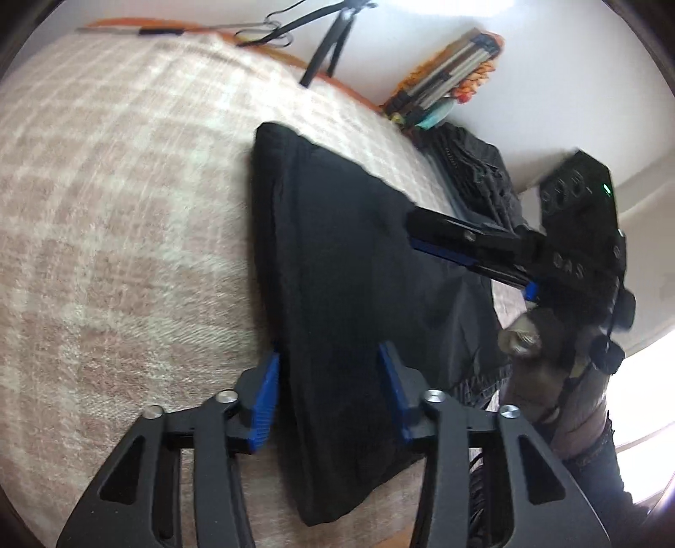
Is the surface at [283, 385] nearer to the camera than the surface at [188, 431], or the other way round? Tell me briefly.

The surface at [188, 431] is the nearer one.

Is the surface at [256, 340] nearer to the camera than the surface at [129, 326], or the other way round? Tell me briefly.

The surface at [129, 326] is the nearer one.

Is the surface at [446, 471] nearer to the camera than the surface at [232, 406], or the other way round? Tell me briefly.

The surface at [446, 471] is the nearer one.

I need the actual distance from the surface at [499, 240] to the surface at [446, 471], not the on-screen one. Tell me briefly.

Best guess: 10.5 cm.

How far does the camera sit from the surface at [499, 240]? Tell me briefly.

I'd estimate 10.7 cm.

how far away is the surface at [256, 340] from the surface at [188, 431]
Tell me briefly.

Roughly 7.2 cm.

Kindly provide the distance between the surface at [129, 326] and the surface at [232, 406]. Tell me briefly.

~7.0 cm

